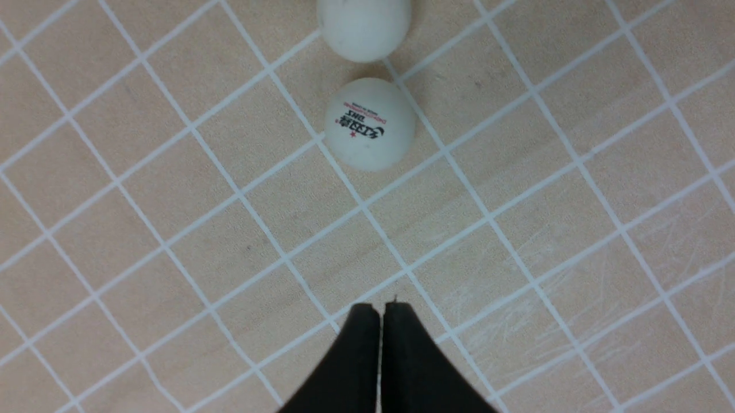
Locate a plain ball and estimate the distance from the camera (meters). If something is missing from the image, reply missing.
(364, 26), 0.202 m
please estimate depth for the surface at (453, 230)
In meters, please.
0.250 m
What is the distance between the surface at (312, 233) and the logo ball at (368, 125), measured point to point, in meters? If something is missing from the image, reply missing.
0.072 m
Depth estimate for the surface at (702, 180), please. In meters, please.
0.239 m
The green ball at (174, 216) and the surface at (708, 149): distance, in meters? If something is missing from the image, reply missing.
missing
